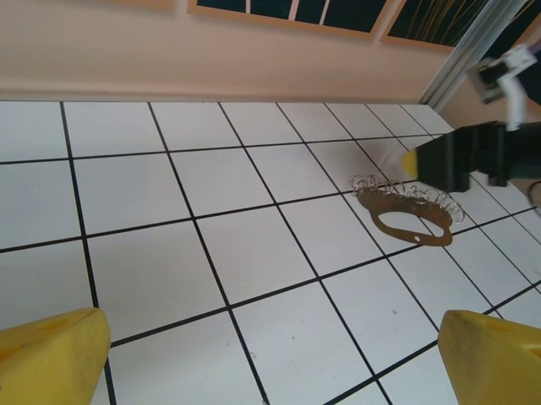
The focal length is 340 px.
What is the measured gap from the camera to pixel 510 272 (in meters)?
0.440

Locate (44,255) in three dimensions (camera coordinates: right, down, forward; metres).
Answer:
(-0.183, 0.042, 0.270)

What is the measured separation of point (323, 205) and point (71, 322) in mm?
353

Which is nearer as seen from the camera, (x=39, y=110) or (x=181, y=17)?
(x=39, y=110)

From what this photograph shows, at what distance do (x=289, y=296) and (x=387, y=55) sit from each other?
52.4 centimetres

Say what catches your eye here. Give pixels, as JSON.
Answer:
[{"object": "keyring", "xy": [406, 215]}]

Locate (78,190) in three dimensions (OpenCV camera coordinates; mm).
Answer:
(-184, -14, 320)

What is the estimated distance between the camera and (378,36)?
58.3 centimetres

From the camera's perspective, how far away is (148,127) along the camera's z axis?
0.408 m

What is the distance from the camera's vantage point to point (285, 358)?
27.6cm

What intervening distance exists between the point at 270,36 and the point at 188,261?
0.362m

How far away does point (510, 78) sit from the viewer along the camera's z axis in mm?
315

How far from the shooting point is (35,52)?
15.09 inches

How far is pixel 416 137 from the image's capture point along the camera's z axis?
0.612m

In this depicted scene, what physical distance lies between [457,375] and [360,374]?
227mm

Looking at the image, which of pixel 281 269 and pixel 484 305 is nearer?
pixel 281 269

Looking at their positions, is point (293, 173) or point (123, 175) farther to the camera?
point (293, 173)

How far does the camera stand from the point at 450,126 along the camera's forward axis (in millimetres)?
693
